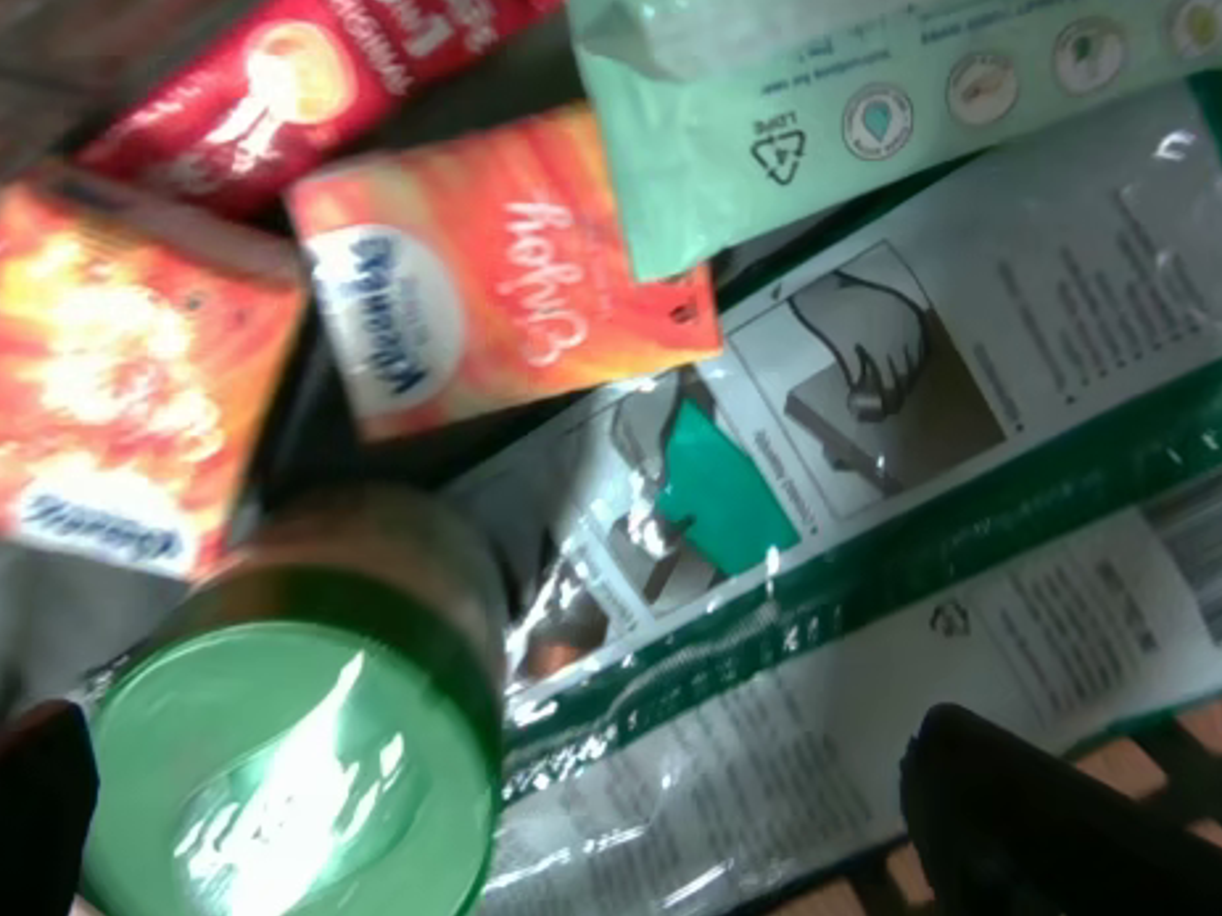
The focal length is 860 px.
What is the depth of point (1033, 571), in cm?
18.3
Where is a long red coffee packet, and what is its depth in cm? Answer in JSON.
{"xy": [360, 35], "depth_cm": 15.3}
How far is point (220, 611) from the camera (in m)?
0.126
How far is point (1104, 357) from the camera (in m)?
0.173
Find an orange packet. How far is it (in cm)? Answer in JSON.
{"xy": [489, 310], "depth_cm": 15.9}
